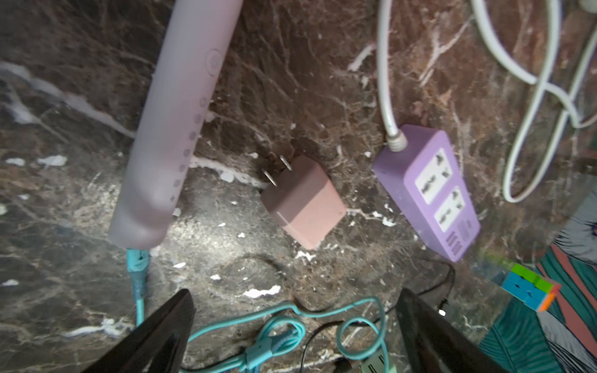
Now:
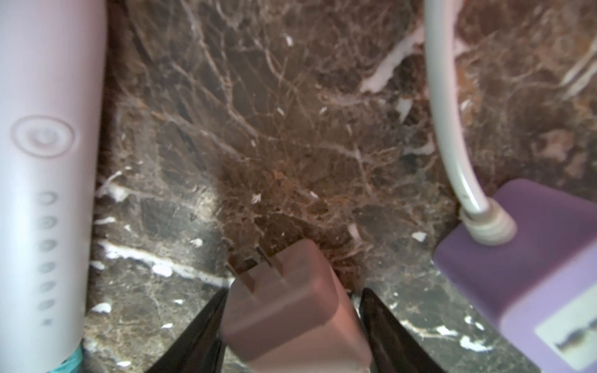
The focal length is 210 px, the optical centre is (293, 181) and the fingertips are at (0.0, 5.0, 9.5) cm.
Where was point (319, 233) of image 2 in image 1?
[323, 151]
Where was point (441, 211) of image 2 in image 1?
[377, 139]
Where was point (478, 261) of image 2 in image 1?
[394, 158]
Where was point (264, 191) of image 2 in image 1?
[297, 122]
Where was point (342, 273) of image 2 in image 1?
[331, 177]
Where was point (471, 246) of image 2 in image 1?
[390, 153]
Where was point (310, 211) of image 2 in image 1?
[319, 136]
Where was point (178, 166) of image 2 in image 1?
[252, 100]
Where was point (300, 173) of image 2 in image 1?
[317, 112]
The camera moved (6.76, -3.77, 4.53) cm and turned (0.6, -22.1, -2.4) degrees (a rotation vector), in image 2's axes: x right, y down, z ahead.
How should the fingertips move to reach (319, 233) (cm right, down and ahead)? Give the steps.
Match in image 1: (323, 151)
Lens distortion: small
Corrected for the turn = (323, 151) rotated by (-0.6, 22.1, 2.4) degrees = (417, 152)
Disparity in x = 417 - 319 = 98 px
Pixels from centre = 417 - 293 = 124 px
Depth = (focal length · move right - pixels from centre · move ahead) / disparity = (210 · 6.76 - 124 · 4.53) / 98 = (1419.6 - 561.72) / 98 = 857.88 / 98 = 8.8 cm
Right of the camera = (x - centre x) · depth / focal length = (319 - 293) · 8.8 / 210 = 1.1 cm
Down from the camera = (y - centre y) · depth / focal length = (233 - 181) · 8.8 / 210 = 2.2 cm
Offset = (right, down, depth) - fingertips = (1.1, 2.2, 8.8) - (0.0, 5.0, 9.5) = (1.1, -2.8, -0.7) cm
If I closed now, would that point be between the fingertips? no
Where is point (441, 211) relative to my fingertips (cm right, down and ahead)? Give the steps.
Match in image 1: (377, 139)
Lens distortion: small, but non-square pixels can throw off triangulation
Estimated depth ≈ 8.8 cm
Right of the camera = (x - centre x) · depth / focal length = (441 - 293) · 8.8 / 210 = 6.2 cm
Down from the camera = (y - centre y) · depth / focal length = (211 - 181) · 8.8 / 210 = 1.3 cm
Offset = (right, down, depth) - fingertips = (6.2, 1.3, 8.8) - (0.0, 5.0, 9.5) = (6.2, -3.7, -0.7) cm
If I closed now, would that point be between the fingertips? no
